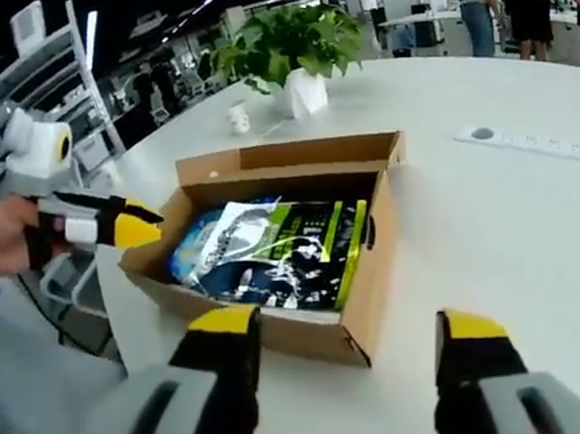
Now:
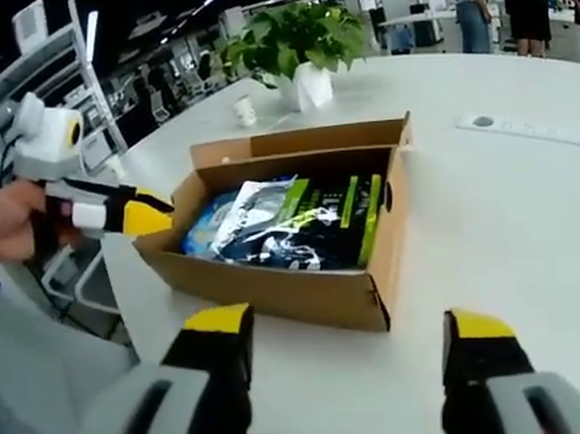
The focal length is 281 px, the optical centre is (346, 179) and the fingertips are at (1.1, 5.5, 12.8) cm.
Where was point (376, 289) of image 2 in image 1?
[351, 337]
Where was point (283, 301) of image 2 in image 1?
[265, 333]
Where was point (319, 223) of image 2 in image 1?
[299, 256]
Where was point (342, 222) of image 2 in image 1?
[322, 255]
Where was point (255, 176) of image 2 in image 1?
[239, 196]
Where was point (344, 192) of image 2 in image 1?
[327, 220]
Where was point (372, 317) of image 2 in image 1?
[351, 357]
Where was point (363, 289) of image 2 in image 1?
[338, 337]
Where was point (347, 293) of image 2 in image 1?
[323, 336]
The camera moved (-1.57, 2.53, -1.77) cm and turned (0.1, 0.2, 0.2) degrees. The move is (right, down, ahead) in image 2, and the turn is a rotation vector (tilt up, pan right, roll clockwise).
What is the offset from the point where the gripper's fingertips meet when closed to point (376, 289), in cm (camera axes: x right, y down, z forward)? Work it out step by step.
Same point in image 1: (351, 337)
Lens distortion: too large to triangulate
Depth by eye ≈ 17.1 cm
Right of the camera ≈ 1.9 cm
Down from the camera ≈ 7.1 cm
From the fingertips = (right, down, depth) − fingertips = (1.9, 7.1, 17.1) − (1.1, 5.5, 12.8) = (0.8, 1.6, 4.3) cm
Between the fingers? no
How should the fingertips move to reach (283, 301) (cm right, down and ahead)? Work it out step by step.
Same point in image 1: (265, 333)
Lens distortion: too large to triangulate
Depth by eye ≈ 21.5 cm
Right of the camera ≈ -5.3 cm
Down from the camera ≈ 10.2 cm
From the fingertips = (right, down, depth) − fingertips = (-5.3, 10.2, 21.5) − (1.1, 5.5, 12.8) = (-6.4, 4.7, 8.7) cm
Between the fingers? no
